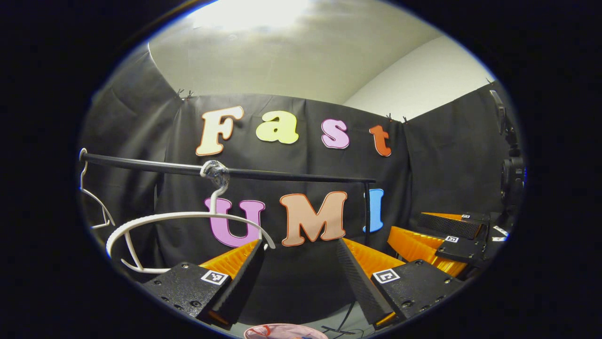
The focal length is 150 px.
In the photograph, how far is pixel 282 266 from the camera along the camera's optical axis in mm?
619

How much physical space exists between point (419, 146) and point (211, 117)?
162.6 cm

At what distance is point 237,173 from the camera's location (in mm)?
227

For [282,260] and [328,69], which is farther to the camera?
[328,69]

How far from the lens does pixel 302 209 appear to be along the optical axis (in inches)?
27.28

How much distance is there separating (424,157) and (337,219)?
0.99 m

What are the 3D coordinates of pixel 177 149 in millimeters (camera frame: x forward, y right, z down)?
(662, -737, -143)

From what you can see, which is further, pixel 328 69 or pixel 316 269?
pixel 328 69

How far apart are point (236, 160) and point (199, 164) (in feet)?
0.71

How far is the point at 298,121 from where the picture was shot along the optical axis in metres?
0.84

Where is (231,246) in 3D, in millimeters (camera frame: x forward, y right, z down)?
(582, -339, 410)

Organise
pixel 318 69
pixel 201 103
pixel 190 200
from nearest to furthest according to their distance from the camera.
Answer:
1. pixel 190 200
2. pixel 201 103
3. pixel 318 69

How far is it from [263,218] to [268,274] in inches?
13.93

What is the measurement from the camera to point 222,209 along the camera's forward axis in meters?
0.63

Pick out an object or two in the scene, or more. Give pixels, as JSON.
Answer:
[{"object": "bare hanger", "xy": [188, 215]}]

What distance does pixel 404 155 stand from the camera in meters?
0.98

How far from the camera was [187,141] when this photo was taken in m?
0.69

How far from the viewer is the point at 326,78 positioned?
1788 mm
